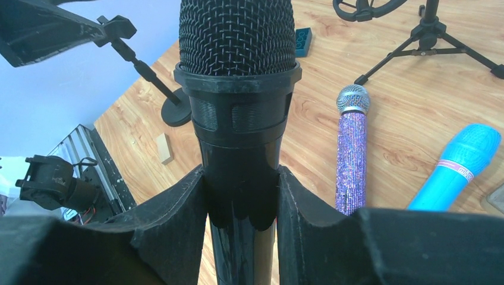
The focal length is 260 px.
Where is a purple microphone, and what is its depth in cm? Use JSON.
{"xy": [352, 102], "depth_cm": 38.5}
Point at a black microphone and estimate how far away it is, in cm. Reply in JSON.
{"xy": [236, 72], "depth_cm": 9.0}
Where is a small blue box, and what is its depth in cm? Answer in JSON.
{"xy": [303, 32], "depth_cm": 53.6}
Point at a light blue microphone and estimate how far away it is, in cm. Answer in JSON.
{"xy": [471, 148], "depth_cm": 29.6}
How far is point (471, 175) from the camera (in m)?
0.293
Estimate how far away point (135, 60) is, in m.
0.488
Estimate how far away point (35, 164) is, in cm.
46.3
